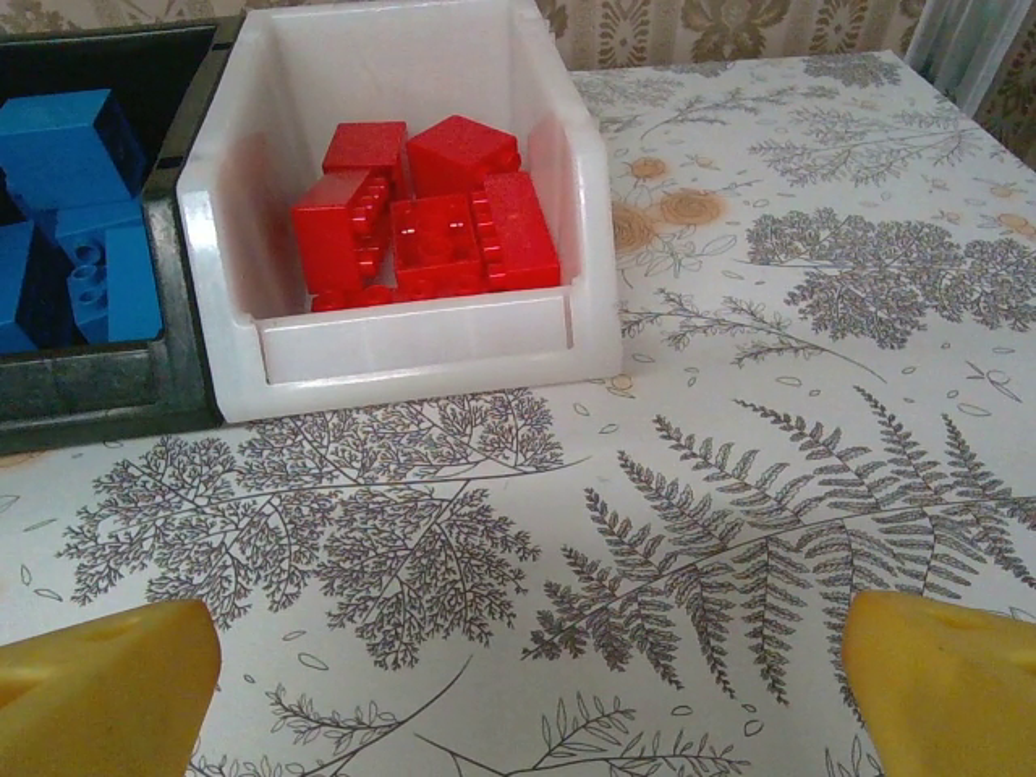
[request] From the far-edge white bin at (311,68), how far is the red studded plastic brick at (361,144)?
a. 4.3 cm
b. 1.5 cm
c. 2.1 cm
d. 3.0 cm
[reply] a. 4.3 cm
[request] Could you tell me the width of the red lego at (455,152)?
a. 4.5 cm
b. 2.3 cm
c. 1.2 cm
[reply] a. 4.5 cm
